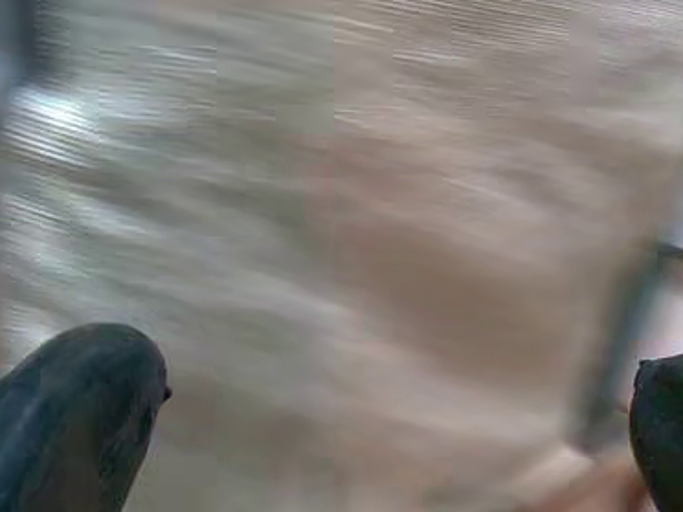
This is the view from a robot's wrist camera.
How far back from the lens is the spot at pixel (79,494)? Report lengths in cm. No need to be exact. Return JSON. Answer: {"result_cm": 7}
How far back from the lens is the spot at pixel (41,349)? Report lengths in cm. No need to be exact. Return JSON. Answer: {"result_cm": 9}
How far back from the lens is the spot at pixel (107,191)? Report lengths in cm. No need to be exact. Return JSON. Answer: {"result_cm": 26}
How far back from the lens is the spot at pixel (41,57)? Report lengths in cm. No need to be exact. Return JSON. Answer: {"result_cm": 23}
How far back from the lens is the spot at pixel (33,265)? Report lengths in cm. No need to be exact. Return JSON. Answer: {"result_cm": 25}
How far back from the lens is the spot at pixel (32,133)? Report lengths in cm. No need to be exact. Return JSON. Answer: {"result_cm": 24}
